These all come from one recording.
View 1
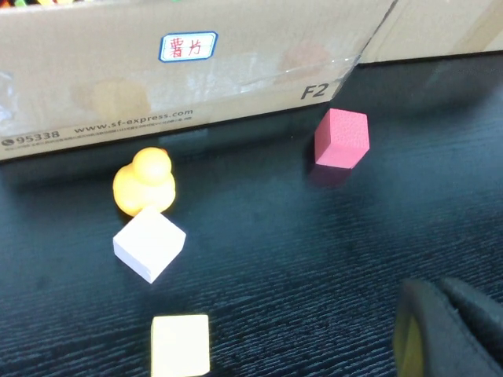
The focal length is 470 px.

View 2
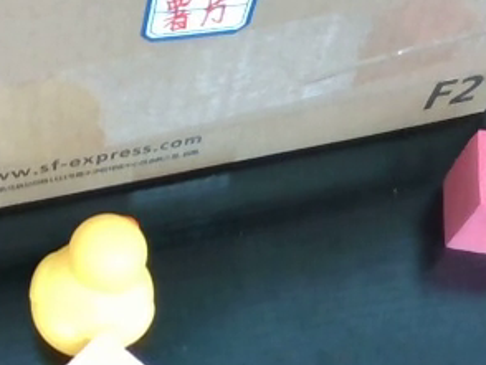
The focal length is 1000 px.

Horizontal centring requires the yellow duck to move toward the right.
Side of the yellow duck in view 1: left.
